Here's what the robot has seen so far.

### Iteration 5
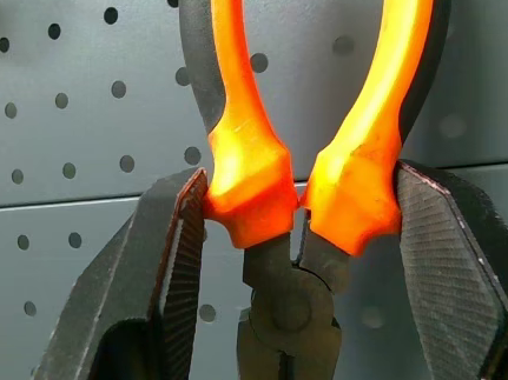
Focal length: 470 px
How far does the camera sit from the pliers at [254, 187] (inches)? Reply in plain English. It's 3.5 in away.
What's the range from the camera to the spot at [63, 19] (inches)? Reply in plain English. Somewhere near 7.1 in.
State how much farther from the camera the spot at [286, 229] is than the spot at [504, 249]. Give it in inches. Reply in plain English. Roughly 1.0 in.
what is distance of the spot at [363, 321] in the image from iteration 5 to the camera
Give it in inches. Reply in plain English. It's about 5.9 in away.
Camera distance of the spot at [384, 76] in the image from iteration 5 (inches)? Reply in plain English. Estimated at 3.4 in.

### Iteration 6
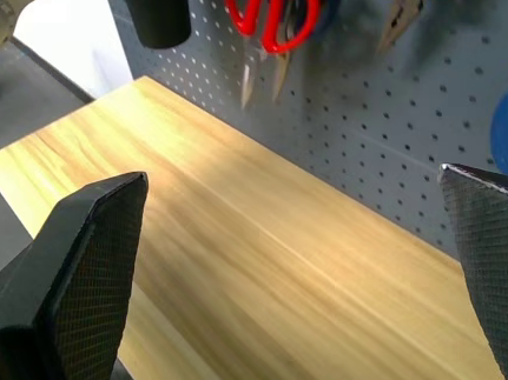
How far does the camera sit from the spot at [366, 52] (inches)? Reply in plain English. Estimated at 16.0 in.
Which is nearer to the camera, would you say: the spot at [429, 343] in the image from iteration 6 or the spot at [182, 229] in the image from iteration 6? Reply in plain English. The nearer one is the spot at [429, 343] in the image from iteration 6.
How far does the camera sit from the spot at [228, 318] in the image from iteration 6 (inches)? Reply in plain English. Estimated at 17.7 in.
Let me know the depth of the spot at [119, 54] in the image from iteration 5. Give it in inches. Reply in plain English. It's 6.9 in away.
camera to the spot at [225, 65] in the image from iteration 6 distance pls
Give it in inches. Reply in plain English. Around 24.2 in.
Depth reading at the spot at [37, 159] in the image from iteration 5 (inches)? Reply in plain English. That's 7.7 in.
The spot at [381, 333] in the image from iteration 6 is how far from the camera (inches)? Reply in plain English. Approximately 16.4 in.
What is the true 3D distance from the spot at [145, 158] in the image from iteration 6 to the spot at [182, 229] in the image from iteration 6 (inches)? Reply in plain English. Straight line: 5.7 in.
